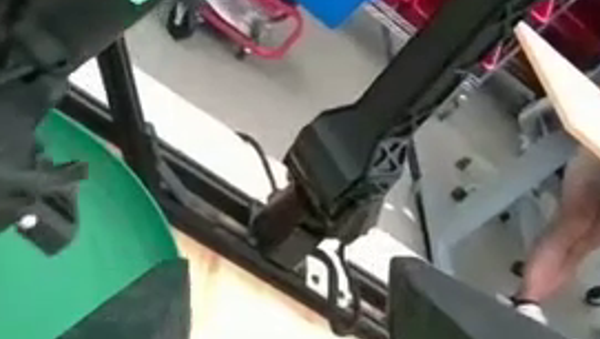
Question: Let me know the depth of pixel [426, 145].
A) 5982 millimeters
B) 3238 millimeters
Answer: B)

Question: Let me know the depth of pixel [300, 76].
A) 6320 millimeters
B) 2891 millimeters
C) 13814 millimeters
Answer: B)

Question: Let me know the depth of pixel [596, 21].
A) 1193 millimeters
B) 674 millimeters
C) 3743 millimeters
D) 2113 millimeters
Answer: C)

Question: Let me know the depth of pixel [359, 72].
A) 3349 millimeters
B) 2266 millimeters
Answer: A)

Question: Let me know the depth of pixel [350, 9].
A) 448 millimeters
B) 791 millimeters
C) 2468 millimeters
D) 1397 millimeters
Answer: C)

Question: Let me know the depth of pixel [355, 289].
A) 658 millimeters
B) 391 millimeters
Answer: A)

